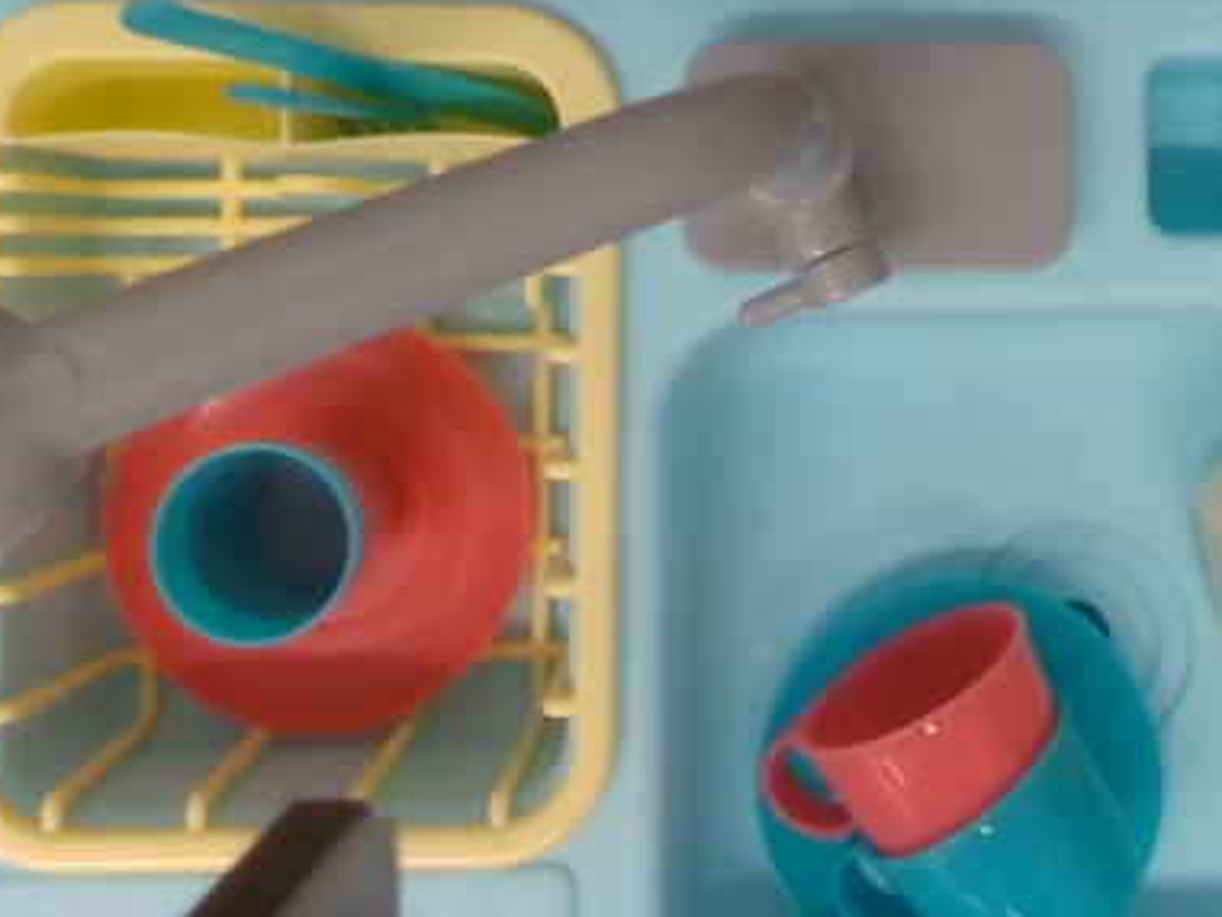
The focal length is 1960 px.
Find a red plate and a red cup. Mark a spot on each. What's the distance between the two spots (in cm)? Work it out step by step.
Red plate: pixel (429, 490), depth ≈ 46.6 cm
Red cup: pixel (918, 731), depth ≈ 42.5 cm
Difference across the image ≈ 12.4 cm
Depth difference = 46.6 - 42.5 = 4.1 cm
Distance = sqrt(difference across the image^2 + depth difference^2) = sqrt(12.4^2 + 4.1^2) = 13.1 cm
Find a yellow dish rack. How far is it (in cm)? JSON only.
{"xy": [43, 213], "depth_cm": 44.0}
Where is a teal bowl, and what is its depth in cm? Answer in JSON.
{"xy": [1130, 722], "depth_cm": 46.9}
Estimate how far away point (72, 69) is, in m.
0.425
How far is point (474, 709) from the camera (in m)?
0.470
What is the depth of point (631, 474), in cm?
42.5
